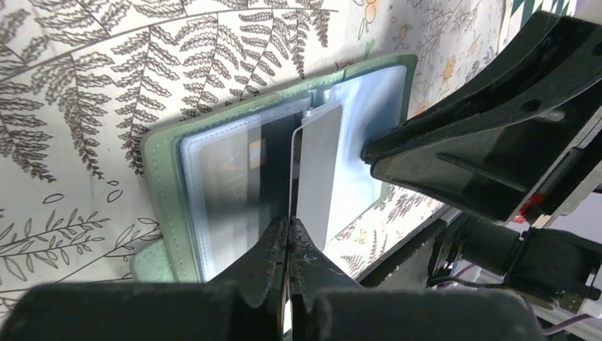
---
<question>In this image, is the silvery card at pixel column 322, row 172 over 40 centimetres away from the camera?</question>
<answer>no</answer>
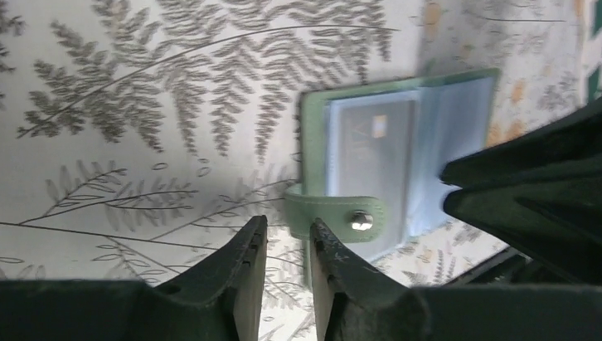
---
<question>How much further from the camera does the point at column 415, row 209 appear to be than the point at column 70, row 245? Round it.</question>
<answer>Around 10 centimetres, I think.</answer>
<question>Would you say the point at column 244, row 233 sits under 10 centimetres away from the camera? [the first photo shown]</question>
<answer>no</answer>
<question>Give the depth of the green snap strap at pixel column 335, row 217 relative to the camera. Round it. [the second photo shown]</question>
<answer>Around 16 centimetres.</answer>
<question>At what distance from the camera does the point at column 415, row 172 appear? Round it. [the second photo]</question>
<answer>It's 21 centimetres away.</answer>
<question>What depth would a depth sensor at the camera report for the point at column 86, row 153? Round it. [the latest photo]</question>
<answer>That's 11 centimetres.</answer>
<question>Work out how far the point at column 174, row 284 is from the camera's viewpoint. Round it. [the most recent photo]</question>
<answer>Close to 8 centimetres.</answer>
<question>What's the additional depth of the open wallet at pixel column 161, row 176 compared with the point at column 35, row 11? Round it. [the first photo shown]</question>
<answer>The gap is 4 centimetres.</answer>
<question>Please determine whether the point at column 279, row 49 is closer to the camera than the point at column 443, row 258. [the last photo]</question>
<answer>yes</answer>
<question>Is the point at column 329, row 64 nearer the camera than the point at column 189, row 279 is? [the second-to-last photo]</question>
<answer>no</answer>
